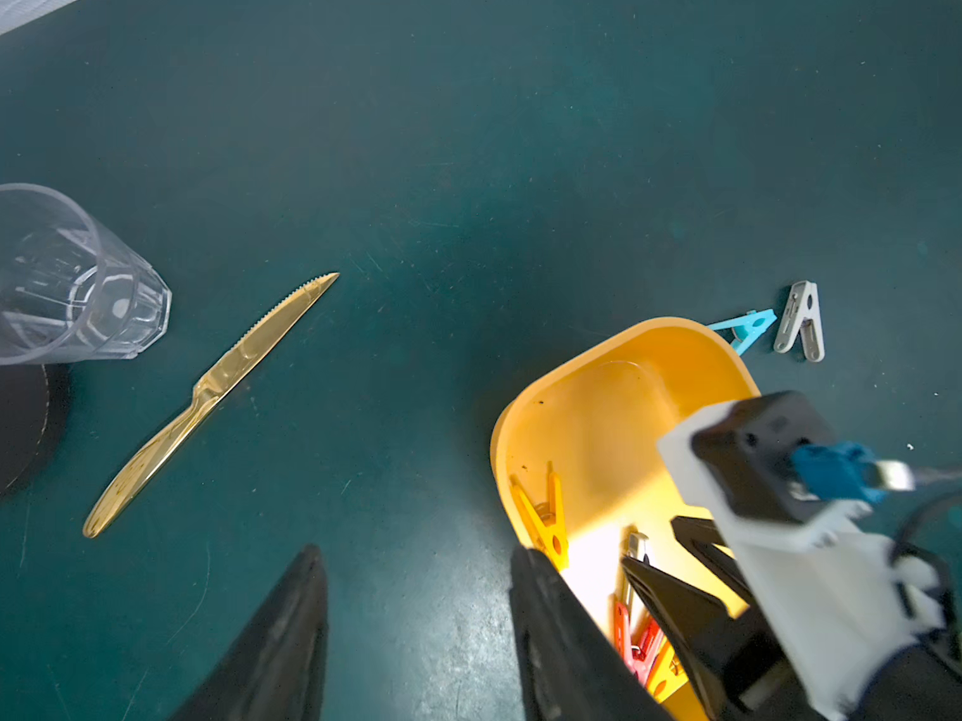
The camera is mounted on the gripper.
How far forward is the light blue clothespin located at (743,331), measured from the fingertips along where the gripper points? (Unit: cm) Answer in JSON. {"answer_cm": 22.2}
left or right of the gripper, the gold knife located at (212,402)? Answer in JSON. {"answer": "left"}
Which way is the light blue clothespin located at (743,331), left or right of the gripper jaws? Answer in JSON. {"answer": "right"}
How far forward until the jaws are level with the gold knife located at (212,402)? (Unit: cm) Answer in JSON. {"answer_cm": 17.2}
